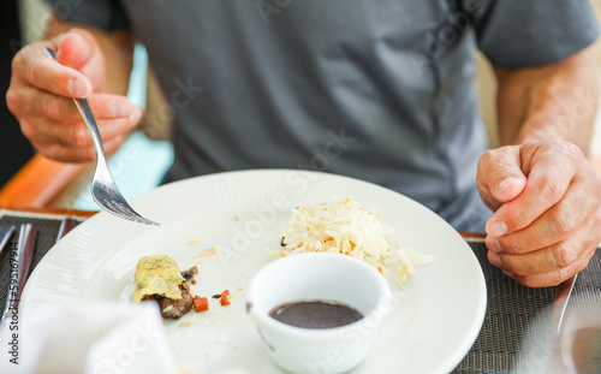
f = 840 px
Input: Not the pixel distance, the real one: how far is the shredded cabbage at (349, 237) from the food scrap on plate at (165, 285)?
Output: Roughly 0.121 m.
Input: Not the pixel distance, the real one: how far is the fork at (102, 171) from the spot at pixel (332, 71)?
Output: Roughly 0.233 m.
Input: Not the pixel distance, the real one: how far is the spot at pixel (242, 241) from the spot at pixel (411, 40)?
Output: Roughly 0.257 m.
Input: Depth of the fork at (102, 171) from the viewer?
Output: It's about 0.574 m away.
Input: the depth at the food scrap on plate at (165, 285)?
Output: The camera is 0.504 m from the food scrap on plate at (165, 285).
